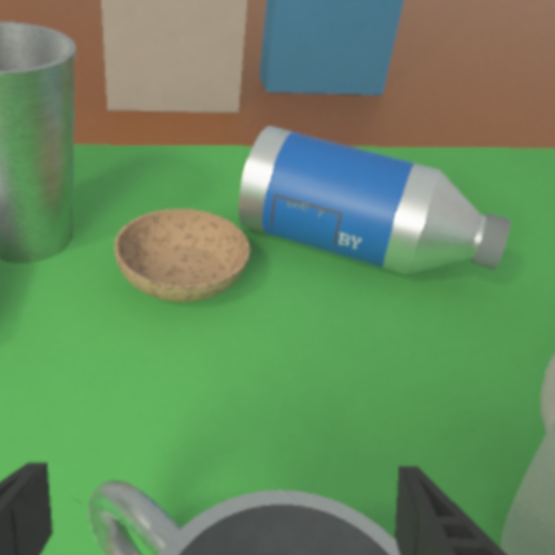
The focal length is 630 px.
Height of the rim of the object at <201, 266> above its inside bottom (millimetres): 18
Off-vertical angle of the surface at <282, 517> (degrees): 1
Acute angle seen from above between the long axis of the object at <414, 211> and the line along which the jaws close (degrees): 19
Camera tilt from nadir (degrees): 52
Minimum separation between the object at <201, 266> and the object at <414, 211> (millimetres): 9
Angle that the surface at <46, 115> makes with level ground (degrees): 84
